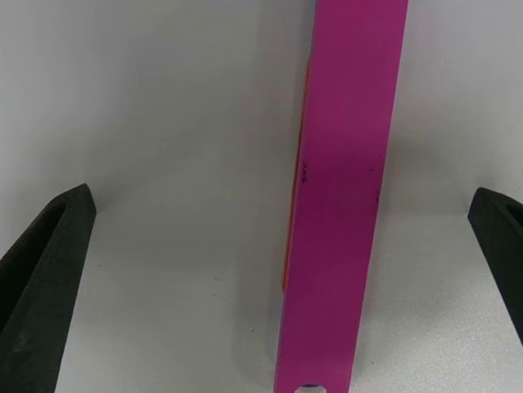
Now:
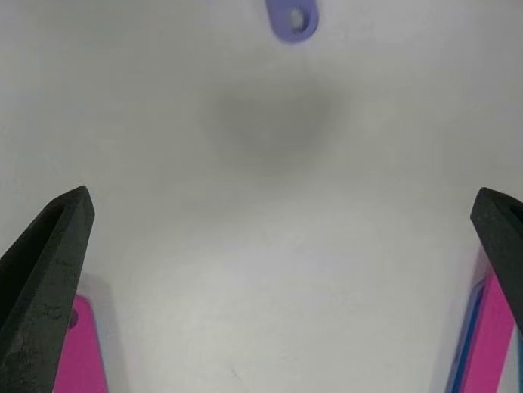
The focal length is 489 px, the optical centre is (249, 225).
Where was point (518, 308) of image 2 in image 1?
on the gripper
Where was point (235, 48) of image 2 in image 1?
out of view
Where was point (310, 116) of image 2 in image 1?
out of view
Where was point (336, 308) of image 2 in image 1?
out of view
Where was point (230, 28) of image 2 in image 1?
out of view
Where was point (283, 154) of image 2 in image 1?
out of view
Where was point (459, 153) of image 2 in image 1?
out of view
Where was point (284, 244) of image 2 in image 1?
out of view
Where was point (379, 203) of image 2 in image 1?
out of view
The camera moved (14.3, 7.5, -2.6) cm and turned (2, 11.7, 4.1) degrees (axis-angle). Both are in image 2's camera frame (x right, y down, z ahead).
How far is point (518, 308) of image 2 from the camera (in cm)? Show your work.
In image 1: it moves with the camera, so can't triangulate
Depth by eye ≈ 10.1 cm
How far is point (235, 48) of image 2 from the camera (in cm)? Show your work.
In image 1: out of view, so can't triangulate
Depth by eye ≈ 19.1 cm
